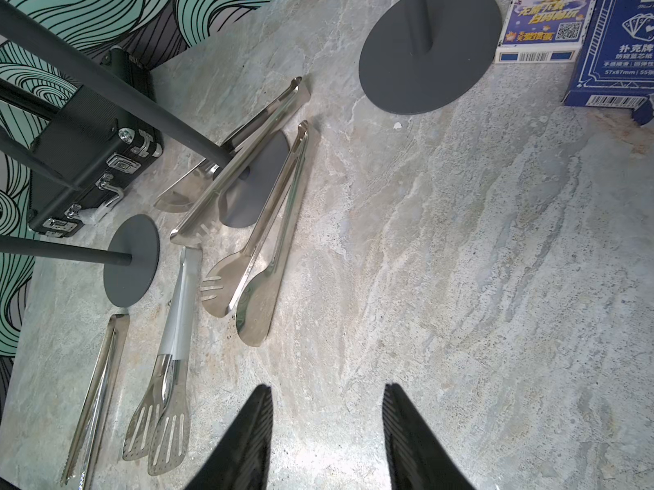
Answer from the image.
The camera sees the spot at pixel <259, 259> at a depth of 33.4 centimeters.
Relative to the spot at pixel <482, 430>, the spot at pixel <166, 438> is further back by 12.2 centimeters.
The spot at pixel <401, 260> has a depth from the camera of 26.4 centimeters.
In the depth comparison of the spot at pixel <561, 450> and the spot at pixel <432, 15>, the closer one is the spot at pixel <561, 450>.
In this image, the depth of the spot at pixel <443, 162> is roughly 26.6 centimeters.
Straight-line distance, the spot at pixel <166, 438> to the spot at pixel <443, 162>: 43.4 centimeters.
